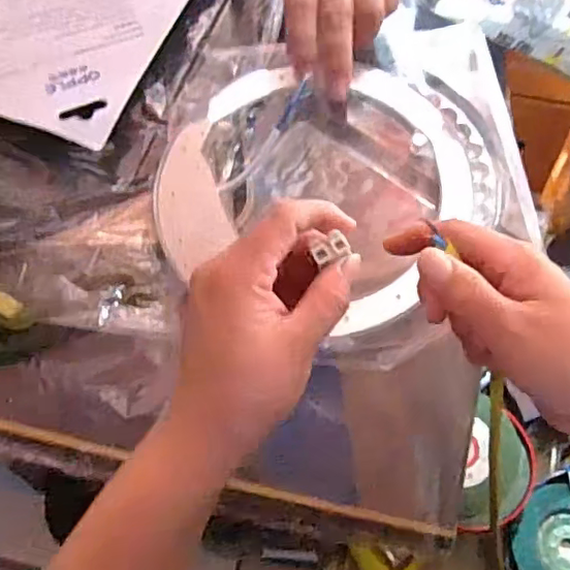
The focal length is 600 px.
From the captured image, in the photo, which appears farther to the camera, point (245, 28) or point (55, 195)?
point (245, 28)

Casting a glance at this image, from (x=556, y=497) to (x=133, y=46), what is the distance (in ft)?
1.665

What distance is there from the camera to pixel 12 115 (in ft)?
1.379

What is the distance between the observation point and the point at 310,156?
17.19 inches

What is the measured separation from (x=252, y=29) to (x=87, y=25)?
0.416 ft

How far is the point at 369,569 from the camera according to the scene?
0.536m

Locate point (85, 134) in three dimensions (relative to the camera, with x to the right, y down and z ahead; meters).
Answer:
(-0.130, -0.100, 0.413)

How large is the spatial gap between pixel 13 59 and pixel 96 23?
0.062 m

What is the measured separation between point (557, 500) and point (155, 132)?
459 mm

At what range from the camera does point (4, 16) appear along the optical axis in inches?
18.10

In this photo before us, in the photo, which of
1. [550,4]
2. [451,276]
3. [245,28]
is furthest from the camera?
[245,28]

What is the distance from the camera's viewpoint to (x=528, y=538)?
507 mm

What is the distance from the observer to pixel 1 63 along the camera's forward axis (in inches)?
17.40

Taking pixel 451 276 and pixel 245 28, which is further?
pixel 245 28

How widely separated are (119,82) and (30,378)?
20.5 cm

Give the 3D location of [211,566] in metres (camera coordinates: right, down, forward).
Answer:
(-0.063, 0.252, 0.567)

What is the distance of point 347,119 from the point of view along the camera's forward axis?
17.85 inches

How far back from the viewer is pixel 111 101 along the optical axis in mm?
423

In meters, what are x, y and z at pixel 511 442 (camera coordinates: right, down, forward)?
(0.202, 0.140, 0.518)

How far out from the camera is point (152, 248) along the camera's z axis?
420 mm

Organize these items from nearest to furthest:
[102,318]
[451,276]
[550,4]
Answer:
[451,276] → [102,318] → [550,4]

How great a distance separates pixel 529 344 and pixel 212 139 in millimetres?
273

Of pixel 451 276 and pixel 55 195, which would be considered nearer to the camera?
pixel 451 276
